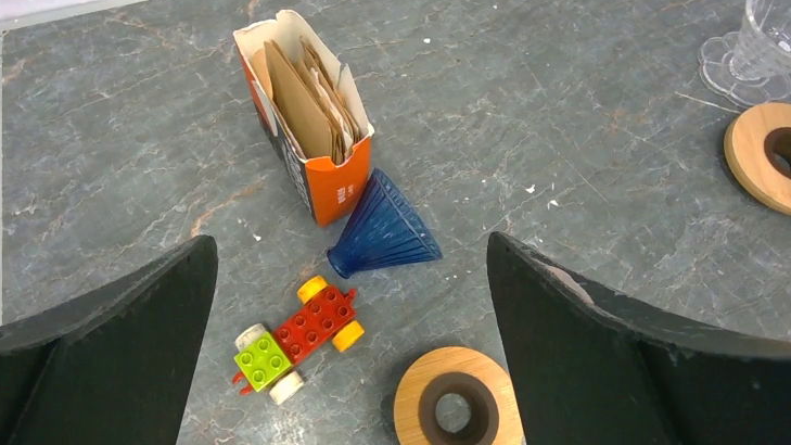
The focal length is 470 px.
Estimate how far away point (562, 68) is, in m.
0.516
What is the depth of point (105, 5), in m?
0.549
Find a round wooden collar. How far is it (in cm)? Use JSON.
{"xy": [768, 132], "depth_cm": 45.7}
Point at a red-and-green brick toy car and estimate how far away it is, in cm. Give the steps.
Pixel: (276, 350)
Endpoints: (247, 379), (356, 292)
Span in pixels = sqrt((356 - 247)**2 + (379 - 292)**2) = 139 px
True span ~ 10.9 cm
Distance = focal length * true span / span in pixels = 470 * 10.9 / 139 = 36.9 cm
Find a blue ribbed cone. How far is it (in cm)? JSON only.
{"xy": [384, 239], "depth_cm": 37.7}
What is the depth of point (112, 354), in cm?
8.5
